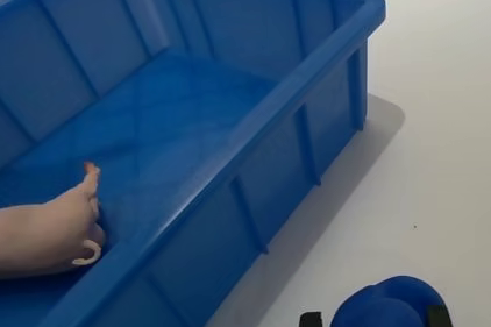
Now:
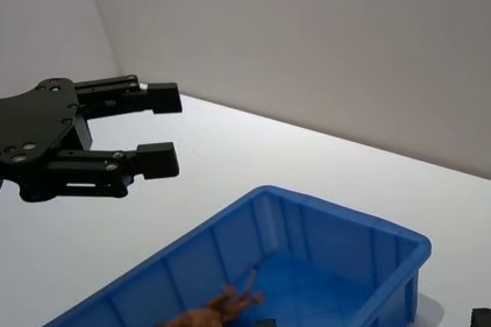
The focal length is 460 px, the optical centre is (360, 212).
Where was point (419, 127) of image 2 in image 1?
out of view
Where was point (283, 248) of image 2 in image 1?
[175, 44]
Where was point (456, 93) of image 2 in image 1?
out of view
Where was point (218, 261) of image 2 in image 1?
[66, 55]
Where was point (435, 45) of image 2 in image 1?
out of view
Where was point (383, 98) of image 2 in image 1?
out of view
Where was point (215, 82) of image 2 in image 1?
out of view
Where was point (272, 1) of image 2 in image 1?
out of view
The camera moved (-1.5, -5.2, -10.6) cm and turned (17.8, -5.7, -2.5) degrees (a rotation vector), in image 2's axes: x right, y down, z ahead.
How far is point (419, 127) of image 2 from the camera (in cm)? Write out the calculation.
Match in image 1: out of view, so can't triangulate
Estimated depth ≈ 58.6 cm
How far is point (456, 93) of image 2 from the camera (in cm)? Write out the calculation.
Match in image 1: out of view, so can't triangulate
Estimated depth ≈ 53.2 cm
